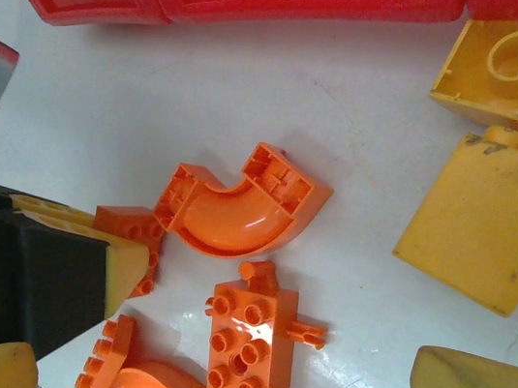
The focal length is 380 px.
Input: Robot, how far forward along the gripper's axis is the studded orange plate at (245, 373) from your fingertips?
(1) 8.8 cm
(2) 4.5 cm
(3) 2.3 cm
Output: (2)
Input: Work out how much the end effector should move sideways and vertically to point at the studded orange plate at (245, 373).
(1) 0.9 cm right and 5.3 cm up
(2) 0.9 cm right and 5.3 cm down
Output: (2)
